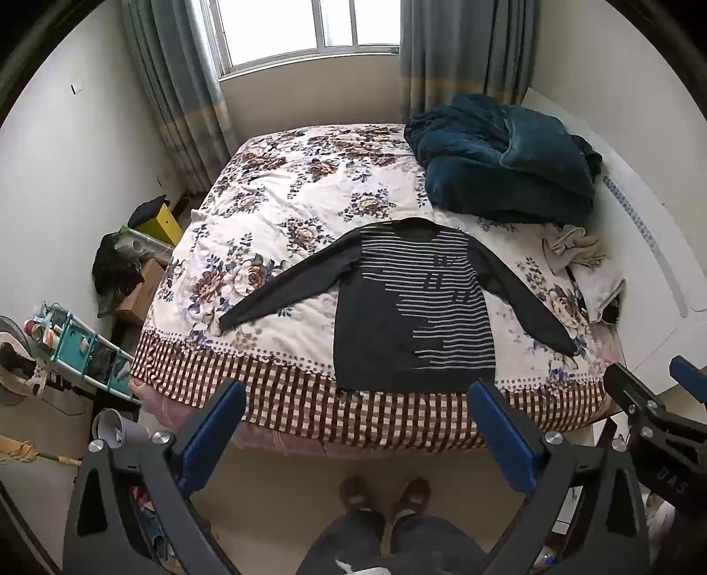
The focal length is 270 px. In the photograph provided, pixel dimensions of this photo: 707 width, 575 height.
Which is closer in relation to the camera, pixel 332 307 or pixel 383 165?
pixel 332 307

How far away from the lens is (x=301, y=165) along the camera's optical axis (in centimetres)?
120.4

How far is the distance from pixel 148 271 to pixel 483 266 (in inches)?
67.58

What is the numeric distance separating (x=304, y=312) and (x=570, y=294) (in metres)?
0.92

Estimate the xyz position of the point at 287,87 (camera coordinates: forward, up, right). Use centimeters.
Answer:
(136.2, 137.2, -45.7)

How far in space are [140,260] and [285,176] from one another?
1.04 metres

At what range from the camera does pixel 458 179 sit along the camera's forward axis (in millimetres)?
885

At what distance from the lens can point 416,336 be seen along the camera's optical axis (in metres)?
0.72

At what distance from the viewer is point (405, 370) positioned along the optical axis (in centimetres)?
66.5

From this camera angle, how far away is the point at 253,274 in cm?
85.9

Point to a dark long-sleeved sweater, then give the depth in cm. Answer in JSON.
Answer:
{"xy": [398, 319], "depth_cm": 75.0}

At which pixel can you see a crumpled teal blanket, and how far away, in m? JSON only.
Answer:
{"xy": [504, 164], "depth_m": 0.784}

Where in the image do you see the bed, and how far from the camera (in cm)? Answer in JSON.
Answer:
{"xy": [283, 403], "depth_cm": 62.8}

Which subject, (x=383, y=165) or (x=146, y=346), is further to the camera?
(x=383, y=165)

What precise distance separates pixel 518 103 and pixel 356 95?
3.571 feet

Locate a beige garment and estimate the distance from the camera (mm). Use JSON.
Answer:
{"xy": [575, 252], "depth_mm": 778}

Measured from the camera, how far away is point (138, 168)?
134.7 cm

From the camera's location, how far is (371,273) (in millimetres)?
841

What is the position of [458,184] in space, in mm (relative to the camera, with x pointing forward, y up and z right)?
(894, 413, 370)

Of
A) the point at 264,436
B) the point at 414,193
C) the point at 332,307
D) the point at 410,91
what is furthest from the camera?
the point at 410,91

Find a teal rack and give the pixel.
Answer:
[89, 354]

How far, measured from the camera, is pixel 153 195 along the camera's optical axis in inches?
61.11
